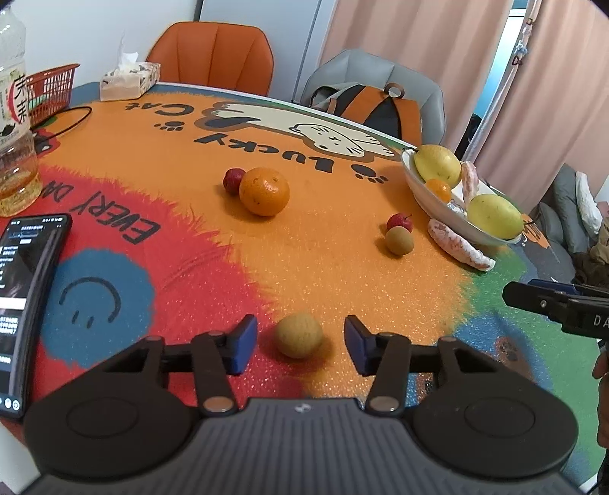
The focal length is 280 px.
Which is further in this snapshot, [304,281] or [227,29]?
[227,29]

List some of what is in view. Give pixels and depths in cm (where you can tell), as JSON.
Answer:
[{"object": "tissue box", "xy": [129, 78], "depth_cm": 36.8}, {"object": "small tan round fruit", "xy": [299, 335], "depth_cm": 15.2}, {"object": "drink bottle", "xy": [15, 114]}, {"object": "red basket", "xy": [49, 91]}, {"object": "phone", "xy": [26, 285]}]

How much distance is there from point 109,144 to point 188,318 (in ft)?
0.902

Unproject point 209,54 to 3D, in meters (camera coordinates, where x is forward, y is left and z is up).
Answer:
(0.826, 0.344, 0.746)

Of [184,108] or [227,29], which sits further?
[227,29]

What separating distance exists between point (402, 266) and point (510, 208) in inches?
7.37

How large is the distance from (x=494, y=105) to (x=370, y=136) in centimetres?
139.5

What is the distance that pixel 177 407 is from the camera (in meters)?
0.055

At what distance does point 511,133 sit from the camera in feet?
4.193

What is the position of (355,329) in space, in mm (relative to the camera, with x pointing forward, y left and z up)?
(122, -24, -34)

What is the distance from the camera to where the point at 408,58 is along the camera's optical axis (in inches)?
46.84

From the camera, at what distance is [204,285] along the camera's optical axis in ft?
0.594

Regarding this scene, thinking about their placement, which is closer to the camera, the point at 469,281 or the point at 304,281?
the point at 304,281

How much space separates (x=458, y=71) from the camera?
3.825 ft

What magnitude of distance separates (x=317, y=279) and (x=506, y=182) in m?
1.959

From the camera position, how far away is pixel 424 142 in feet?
2.537

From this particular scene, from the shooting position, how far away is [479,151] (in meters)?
1.419

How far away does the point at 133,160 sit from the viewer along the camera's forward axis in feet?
0.864
